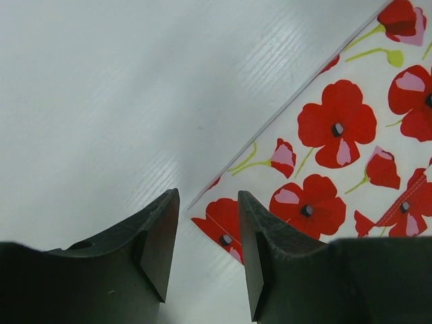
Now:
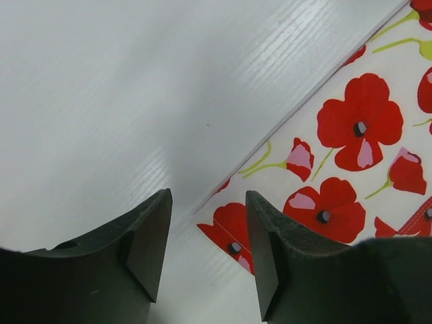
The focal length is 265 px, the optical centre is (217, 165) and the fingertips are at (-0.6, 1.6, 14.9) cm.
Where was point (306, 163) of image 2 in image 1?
[289, 161]
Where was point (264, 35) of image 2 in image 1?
[249, 47]
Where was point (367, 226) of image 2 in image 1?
[348, 219]
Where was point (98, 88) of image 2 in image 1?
[107, 98]
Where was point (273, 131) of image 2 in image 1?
[259, 132]
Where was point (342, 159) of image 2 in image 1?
[322, 157]
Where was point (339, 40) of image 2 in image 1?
[315, 50]
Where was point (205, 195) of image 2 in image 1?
[199, 191]
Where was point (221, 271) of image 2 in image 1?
[215, 263]
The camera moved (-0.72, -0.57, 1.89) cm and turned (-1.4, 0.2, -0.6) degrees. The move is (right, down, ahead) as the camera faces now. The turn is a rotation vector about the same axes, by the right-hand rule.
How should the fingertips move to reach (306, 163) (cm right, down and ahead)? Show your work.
In image 1: (289, 161)
Lens distortion: small
Corrected for the turn = (289, 161) rotated by (1.4, -0.2, 0.6) degrees = (288, 155)
Disparity in x = 288 − 306 = -18 px
Pixels from centre = 288 − 217 = 71 px
Depth = (focal length × move right − pixels from centre × move ahead) / disparity = (265 × (-0.72) − 71 × 1.89) / (-18) = (-190.8 − 134.19) / (-18) = -324.99 / (-18) = 18.1 cm
Right of the camera = (x − centre x) × depth / focal length = (306 − 217) × 18.1 / 265 = 6.1 cm
Down from the camera = (y − centre y) × depth / focal length = (163 − 165) × 18.1 / 265 = -0.1 cm
From the fingertips = (right, down, depth) − fingertips = (6.1, -0.1, 18.1) − (-0.6, 1.6, 14.9) = (6.7, -1.7, 3.2) cm
Between the fingers? no
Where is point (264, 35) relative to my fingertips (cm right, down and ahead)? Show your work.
In image 1: (249, 47)
Lens distortion: small, but the point shifts too little to triangulate reliably
Depth by eye ≈ 16.6 cm
Right of the camera = (x − centre x) × depth / focal length = (264 − 217) × 16.6 / 265 = 2.9 cm
Down from the camera = (y − centre y) × depth / focal length = (35 − 165) × 16.6 / 265 = -8.1 cm
From the fingertips = (right, down, depth) − fingertips = (2.9, -8.1, 16.6) − (-0.6, 1.6, 14.9) = (3.5, -9.7, 1.7) cm
Between the fingers? no
